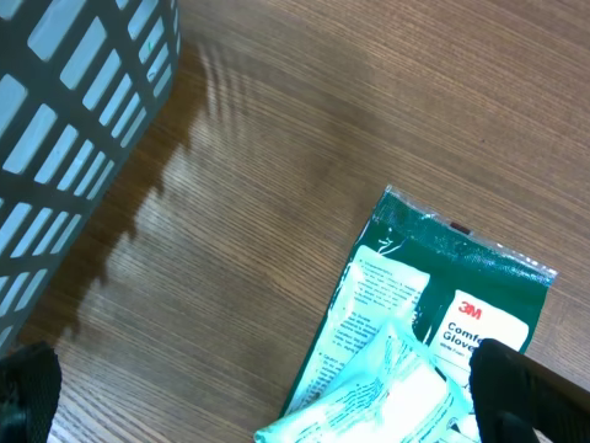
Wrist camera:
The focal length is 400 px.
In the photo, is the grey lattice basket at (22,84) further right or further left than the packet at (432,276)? Left.
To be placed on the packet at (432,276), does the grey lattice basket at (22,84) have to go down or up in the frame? Down.
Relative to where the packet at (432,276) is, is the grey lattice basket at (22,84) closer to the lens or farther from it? Closer.
